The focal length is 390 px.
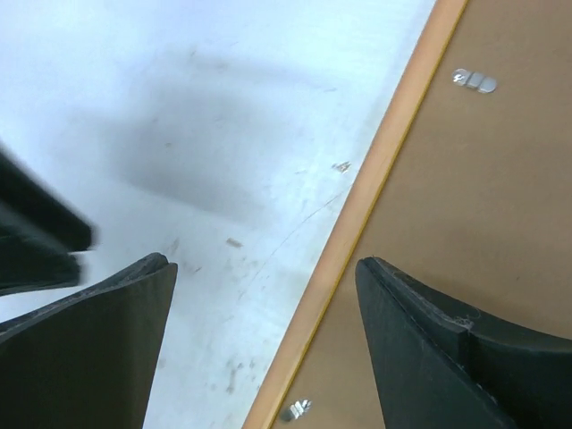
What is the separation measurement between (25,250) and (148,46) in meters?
0.220

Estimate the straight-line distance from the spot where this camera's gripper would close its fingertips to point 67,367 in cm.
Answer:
8.4

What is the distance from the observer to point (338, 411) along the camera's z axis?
0.229m

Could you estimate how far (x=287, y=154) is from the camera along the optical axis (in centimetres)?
26.5

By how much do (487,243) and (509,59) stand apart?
0.332ft

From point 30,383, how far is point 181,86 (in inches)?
10.85

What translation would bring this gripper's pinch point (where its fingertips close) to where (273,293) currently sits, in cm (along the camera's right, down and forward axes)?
(0.0, 3.5, 11.2)

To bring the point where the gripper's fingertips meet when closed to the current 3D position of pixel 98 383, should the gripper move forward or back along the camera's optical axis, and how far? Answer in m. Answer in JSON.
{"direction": "back", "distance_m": 0.063}

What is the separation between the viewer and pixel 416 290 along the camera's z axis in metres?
0.104

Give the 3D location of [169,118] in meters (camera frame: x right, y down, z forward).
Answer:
(-0.093, -0.076, 0.304)

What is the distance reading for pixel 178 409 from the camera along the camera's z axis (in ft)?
0.922

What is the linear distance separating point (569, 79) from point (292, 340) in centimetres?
20.6

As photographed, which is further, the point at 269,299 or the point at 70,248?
the point at 269,299

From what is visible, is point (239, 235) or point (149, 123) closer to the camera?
point (239, 235)

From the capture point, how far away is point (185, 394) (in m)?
0.280

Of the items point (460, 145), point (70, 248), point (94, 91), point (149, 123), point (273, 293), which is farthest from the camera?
point (94, 91)

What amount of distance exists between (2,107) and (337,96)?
0.352 m

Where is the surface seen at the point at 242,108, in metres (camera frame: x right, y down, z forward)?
(-0.032, -0.077, 0.281)

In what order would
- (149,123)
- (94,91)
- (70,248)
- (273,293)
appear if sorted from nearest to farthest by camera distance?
(70,248)
(273,293)
(149,123)
(94,91)

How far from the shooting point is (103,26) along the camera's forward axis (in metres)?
0.339

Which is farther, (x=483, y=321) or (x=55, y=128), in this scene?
(x=55, y=128)

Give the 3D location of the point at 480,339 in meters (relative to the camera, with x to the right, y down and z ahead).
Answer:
(0.034, 0.022, 0.069)

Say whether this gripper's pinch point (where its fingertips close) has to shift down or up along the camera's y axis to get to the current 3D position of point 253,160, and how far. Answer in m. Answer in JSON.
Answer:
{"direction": "up", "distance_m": 0.056}

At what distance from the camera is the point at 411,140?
232 millimetres

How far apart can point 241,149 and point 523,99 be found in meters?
0.173

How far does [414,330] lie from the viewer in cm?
9.5

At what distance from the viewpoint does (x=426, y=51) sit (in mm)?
226
